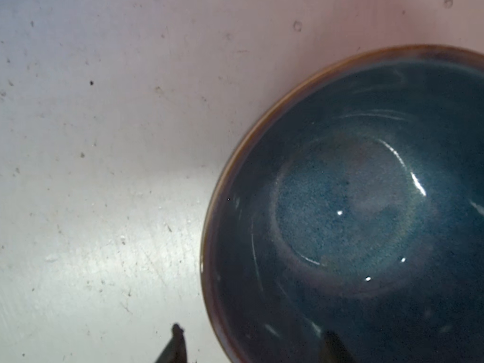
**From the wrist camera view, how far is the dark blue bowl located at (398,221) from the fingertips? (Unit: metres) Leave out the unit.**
0.118

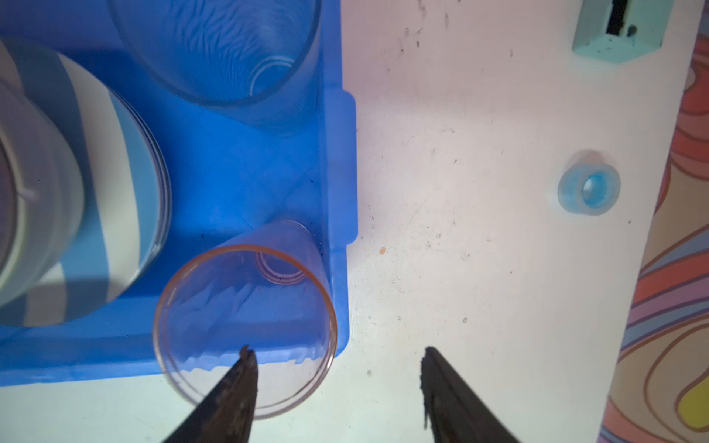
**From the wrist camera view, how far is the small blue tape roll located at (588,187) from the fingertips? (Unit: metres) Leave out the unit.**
0.338

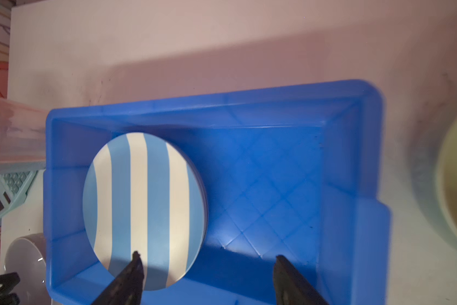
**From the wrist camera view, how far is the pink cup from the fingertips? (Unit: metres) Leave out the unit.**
0.289

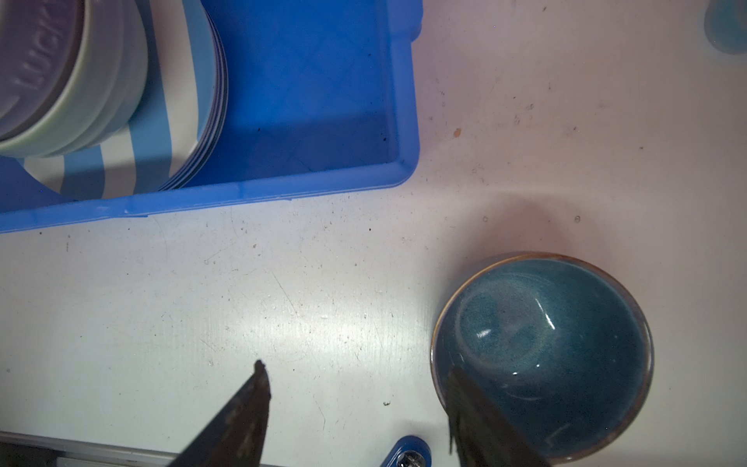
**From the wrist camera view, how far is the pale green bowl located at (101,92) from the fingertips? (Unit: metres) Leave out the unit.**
0.218

